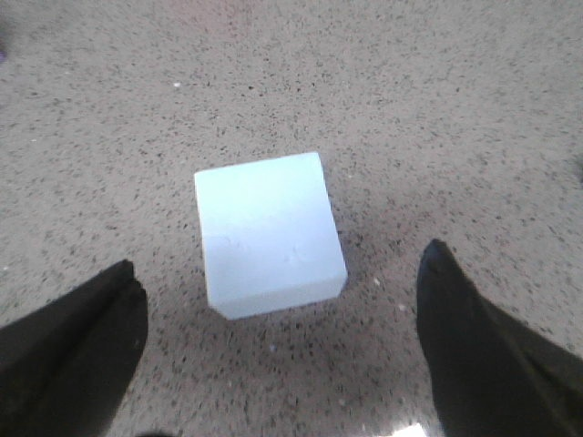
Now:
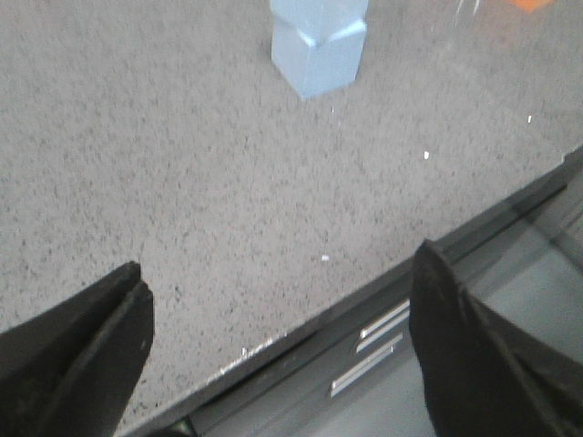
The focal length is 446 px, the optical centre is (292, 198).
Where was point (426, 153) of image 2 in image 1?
out of view
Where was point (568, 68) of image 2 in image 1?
out of view
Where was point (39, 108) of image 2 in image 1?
hidden
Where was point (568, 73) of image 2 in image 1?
out of view
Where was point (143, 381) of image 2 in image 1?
out of view
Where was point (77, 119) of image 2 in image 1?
hidden
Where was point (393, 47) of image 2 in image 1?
out of view
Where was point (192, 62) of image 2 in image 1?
[460, 166]
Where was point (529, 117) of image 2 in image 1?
out of view
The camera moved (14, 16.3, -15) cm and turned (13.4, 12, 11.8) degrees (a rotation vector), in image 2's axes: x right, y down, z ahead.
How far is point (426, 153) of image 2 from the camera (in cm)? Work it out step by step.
Same point in image 1: out of view, so can't triangulate
Estimated depth ≈ 38.7 cm
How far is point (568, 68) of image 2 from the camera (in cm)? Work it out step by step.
Same point in image 1: out of view, so can't triangulate
Estimated depth ≈ 47.3 cm
